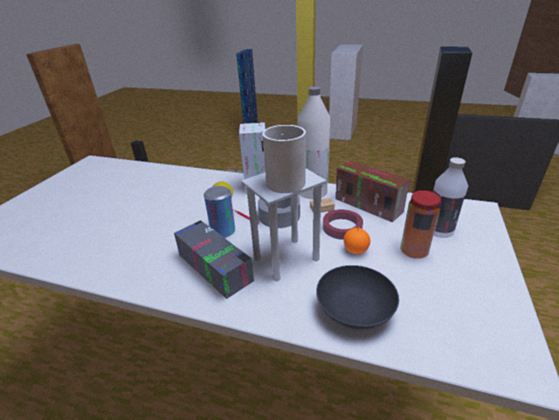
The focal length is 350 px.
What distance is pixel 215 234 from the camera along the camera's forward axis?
801 mm

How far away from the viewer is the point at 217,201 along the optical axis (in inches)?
32.83

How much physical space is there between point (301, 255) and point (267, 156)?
0.955 ft

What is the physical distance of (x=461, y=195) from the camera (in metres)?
0.799

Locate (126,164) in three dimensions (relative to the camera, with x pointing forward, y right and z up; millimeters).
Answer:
(1301, -570, 171)

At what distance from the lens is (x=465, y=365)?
0.583m

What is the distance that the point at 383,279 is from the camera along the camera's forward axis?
70.3 centimetres

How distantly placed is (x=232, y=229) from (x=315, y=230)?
0.242m

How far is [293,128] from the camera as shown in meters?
0.666

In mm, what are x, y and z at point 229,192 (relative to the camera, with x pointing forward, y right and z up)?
(853, -123, 42)

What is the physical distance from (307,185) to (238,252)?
0.675 ft

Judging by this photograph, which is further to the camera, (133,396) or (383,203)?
(133,396)

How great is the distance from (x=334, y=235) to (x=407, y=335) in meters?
0.306

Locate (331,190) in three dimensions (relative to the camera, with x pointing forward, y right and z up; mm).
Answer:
(1079, 160, 61)

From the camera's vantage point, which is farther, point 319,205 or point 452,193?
point 452,193

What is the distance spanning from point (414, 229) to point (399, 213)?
0.601 feet

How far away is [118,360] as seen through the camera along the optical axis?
1.673 meters

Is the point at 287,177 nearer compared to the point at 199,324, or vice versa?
the point at 287,177

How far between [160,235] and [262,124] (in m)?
0.423

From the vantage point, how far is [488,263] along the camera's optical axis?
782 millimetres

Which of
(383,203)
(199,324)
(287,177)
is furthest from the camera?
(383,203)

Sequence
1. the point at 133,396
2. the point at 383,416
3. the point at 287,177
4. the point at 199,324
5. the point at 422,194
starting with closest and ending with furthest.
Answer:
the point at 287,177 < the point at 199,324 < the point at 422,194 < the point at 383,416 < the point at 133,396

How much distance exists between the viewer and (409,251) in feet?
2.614
